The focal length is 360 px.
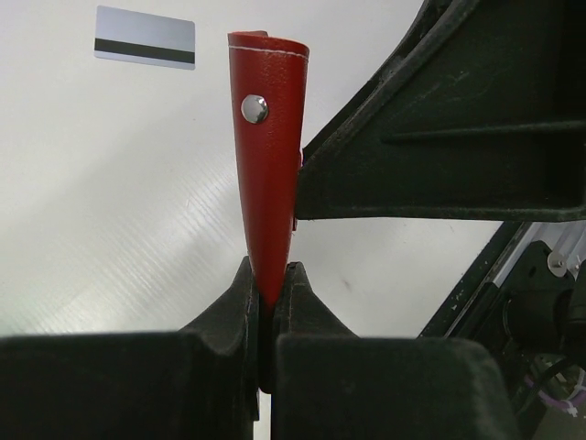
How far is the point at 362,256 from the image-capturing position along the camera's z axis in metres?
0.346

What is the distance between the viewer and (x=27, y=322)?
253 millimetres

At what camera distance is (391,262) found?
35.5cm

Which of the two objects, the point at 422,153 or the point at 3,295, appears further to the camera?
the point at 3,295

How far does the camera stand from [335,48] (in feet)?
1.292

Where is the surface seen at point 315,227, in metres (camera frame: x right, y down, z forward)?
(0.019, 0.003, 0.338)

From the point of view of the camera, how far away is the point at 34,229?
26.7 cm

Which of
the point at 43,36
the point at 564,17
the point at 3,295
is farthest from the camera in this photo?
the point at 43,36

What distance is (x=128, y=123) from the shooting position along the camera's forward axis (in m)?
0.306

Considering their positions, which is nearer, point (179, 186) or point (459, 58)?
point (459, 58)

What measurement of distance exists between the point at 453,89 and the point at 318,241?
24.6 cm

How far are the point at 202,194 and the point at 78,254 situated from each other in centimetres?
10.6

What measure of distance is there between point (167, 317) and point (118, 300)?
3.9 cm

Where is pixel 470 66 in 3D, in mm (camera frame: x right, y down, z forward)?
(46, -41, 93)

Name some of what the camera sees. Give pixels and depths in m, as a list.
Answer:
- card holder (270, 137): 0.084 m
- counter (109, 228): 0.283 m

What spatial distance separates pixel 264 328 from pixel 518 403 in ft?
1.296

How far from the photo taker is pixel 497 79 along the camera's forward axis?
0.093 meters

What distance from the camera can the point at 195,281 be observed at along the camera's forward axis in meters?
0.294
